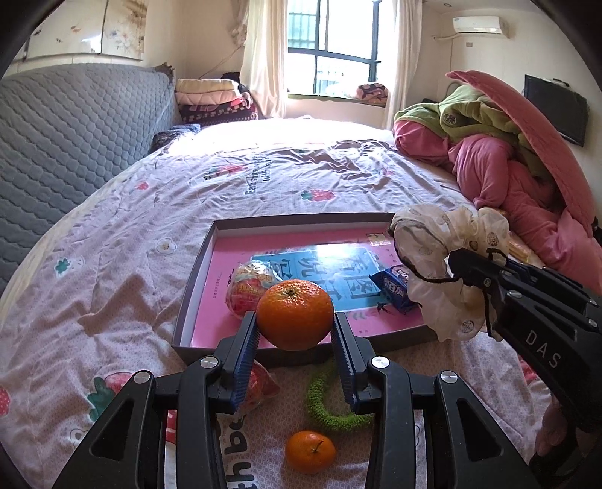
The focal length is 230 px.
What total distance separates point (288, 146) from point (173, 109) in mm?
1201

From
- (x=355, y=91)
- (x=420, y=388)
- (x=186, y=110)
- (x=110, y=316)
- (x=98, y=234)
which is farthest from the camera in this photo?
(x=355, y=91)

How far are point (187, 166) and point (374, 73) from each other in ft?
11.527

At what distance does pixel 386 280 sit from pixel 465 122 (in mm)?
819

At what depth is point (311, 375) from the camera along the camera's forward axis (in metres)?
0.185

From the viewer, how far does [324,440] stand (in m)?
0.129

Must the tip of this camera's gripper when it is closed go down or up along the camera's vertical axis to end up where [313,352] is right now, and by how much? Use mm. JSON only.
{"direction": "down", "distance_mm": 43}

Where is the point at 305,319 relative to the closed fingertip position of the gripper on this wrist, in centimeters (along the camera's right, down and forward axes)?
(0.4, -0.7, -2.9)

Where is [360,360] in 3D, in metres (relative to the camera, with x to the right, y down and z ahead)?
(0.024, 0.039, 0.080)

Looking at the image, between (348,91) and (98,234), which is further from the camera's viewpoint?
(348,91)

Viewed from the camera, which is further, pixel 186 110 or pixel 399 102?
pixel 399 102

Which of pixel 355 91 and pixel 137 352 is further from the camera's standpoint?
pixel 355 91

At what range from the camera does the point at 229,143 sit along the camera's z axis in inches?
31.41

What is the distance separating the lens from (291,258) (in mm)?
312

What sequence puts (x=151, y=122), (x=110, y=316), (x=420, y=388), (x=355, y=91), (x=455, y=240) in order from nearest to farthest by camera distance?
(x=420, y=388) → (x=455, y=240) → (x=110, y=316) → (x=151, y=122) → (x=355, y=91)

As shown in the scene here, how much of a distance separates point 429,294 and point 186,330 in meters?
0.208

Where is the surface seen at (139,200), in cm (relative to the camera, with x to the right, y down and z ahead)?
(-36.8, -13.4, 44.0)

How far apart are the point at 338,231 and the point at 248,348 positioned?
0.977ft

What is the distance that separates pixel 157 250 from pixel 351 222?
308 millimetres

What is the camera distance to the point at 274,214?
16.36 inches

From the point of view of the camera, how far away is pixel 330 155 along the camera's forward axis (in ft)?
2.223

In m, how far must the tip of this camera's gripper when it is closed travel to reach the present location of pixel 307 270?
0.164

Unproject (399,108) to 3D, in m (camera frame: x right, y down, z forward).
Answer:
(1.268, -1.850, 2.242)

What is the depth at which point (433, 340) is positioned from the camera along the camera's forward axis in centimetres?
20.7

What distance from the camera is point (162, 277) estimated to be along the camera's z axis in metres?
0.275

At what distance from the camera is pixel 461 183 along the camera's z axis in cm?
58.7

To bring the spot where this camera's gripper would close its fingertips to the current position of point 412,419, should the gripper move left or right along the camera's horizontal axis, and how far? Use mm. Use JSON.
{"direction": "right", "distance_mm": 33}
